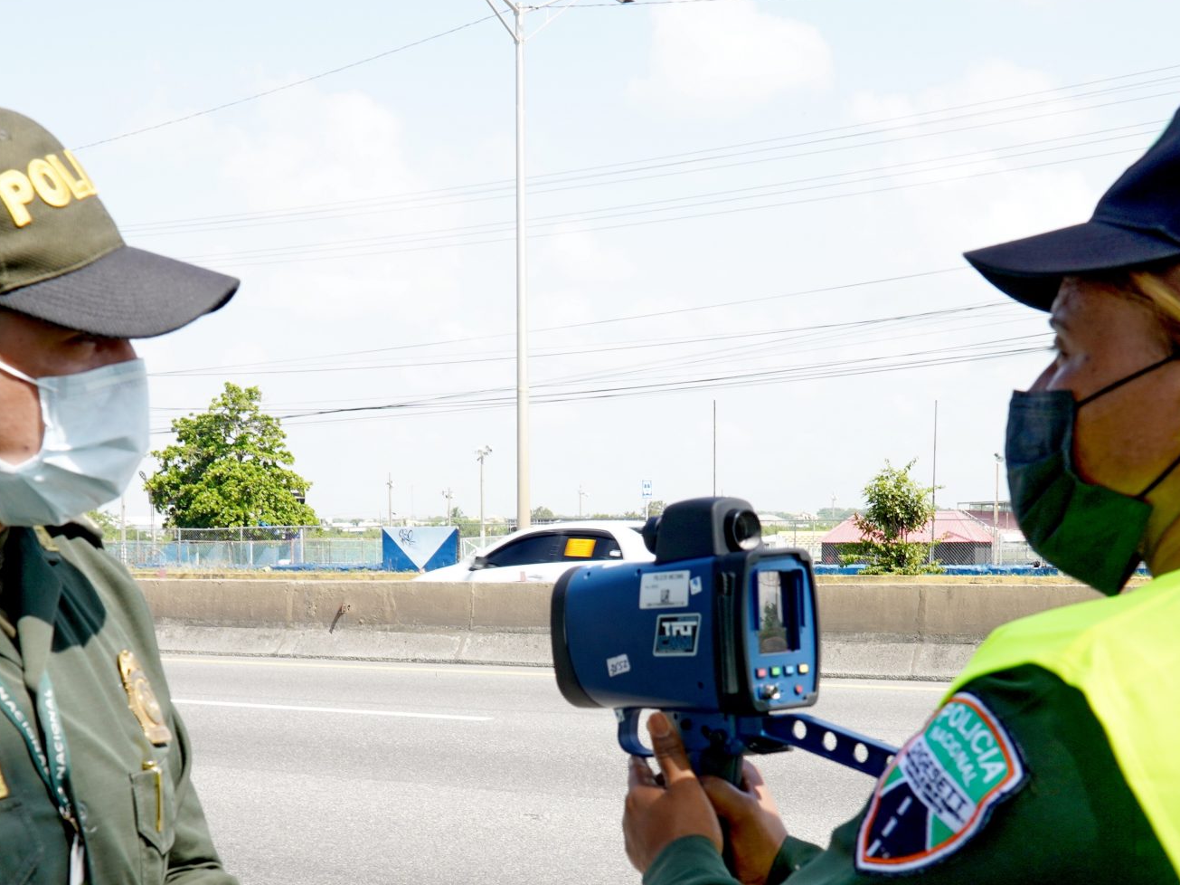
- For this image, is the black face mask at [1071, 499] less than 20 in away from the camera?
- nope
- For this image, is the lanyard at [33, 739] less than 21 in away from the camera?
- nope
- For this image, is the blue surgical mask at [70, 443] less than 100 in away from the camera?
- yep
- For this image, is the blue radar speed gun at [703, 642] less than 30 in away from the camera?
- nope
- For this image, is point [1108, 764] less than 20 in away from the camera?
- nope
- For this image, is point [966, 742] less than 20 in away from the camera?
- nope
